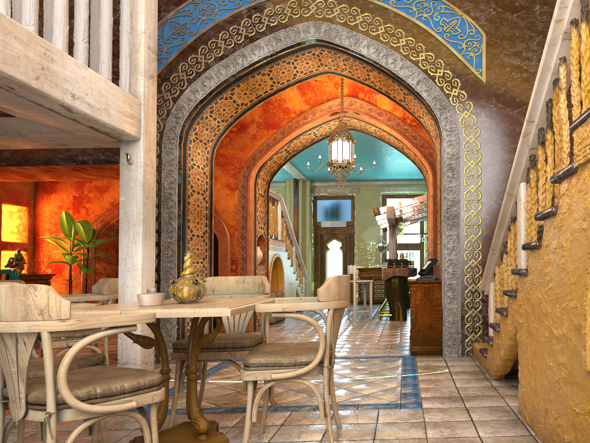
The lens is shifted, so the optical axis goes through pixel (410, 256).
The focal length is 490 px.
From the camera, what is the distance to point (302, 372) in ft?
10.1

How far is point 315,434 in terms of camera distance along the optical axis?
11.9ft

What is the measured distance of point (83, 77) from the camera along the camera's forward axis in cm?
381

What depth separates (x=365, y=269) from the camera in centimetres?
1713

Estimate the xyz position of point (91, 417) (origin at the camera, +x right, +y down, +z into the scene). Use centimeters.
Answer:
(-151, 76, 233)

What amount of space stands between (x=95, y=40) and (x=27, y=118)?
37.3 inches

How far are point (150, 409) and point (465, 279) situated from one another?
4.69 metres

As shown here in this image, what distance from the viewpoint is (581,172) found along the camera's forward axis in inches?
102

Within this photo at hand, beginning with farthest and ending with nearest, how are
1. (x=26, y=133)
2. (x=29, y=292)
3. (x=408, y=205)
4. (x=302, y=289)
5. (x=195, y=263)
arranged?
(x=302, y=289), (x=408, y=205), (x=195, y=263), (x=26, y=133), (x=29, y=292)

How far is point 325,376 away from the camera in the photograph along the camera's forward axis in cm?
316

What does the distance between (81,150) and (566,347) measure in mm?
7007

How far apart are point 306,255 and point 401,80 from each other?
11.4 m

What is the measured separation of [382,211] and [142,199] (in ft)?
22.5

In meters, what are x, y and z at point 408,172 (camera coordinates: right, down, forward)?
(-0.20, -2.82, 16.49)

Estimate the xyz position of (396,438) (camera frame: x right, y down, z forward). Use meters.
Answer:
(-0.10, 1.29, 3.50)

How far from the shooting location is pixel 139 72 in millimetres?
4643

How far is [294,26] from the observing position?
6729 millimetres

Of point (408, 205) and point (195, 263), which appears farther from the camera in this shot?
point (408, 205)

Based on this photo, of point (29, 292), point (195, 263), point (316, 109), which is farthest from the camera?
point (316, 109)

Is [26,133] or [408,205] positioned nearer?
[26,133]

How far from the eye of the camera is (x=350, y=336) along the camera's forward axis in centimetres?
892

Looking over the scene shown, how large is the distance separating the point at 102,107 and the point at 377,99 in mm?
6418

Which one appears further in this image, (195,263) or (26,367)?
(195,263)
